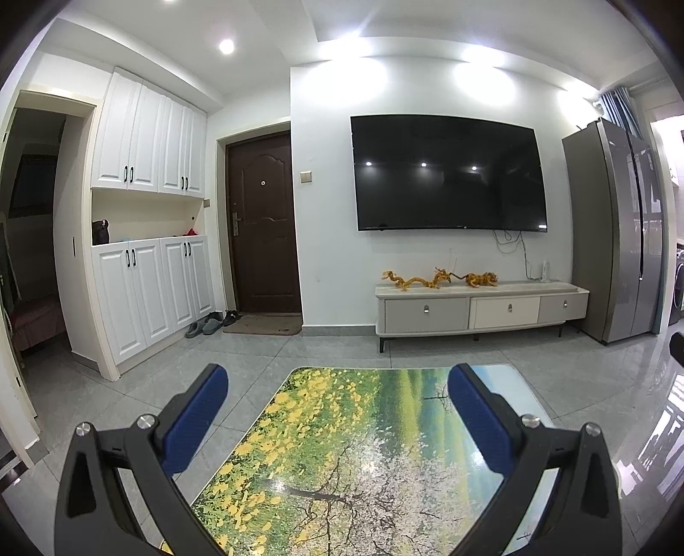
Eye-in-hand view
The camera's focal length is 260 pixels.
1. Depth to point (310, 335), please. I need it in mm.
2144 millimeters
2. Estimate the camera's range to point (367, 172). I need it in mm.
1737 millimeters
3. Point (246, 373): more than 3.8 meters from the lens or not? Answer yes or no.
no
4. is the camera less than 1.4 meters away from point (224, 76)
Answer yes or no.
no
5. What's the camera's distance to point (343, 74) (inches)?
65.3 inches
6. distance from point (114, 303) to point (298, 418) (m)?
1.755 meters
